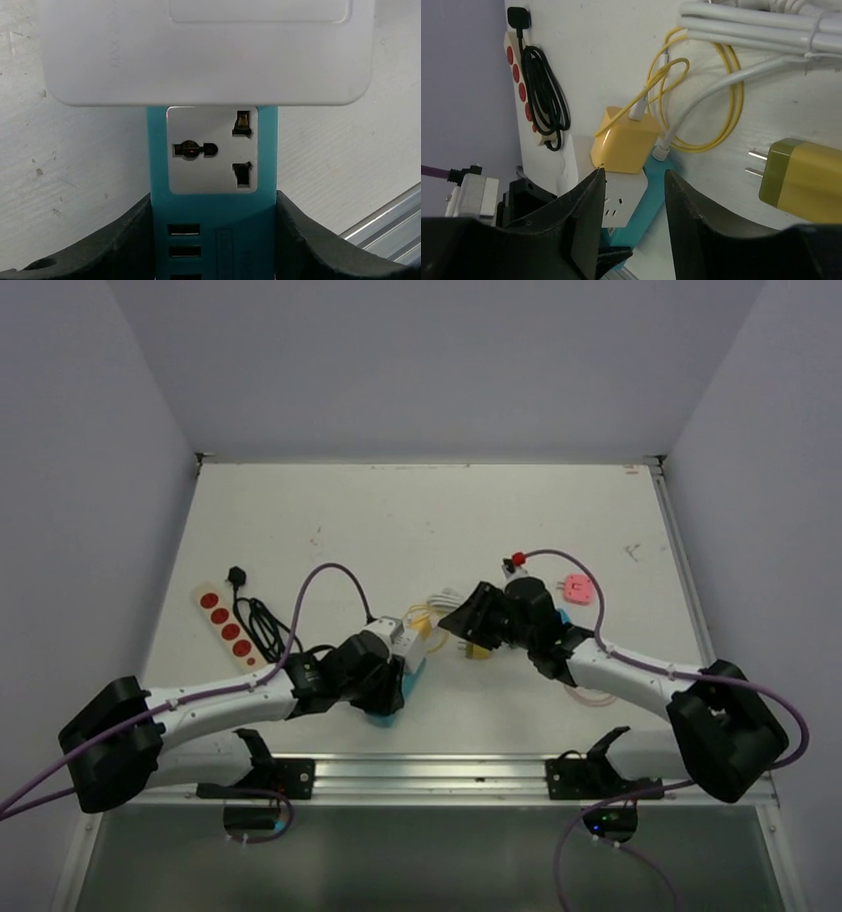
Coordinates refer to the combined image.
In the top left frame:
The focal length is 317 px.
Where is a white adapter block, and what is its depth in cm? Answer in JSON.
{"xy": [202, 19], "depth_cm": 7.3}
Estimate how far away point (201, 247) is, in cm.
12.0
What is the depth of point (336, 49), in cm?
7.5
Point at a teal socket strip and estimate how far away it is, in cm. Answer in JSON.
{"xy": [213, 180], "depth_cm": 11.6}
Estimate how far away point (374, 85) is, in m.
0.194
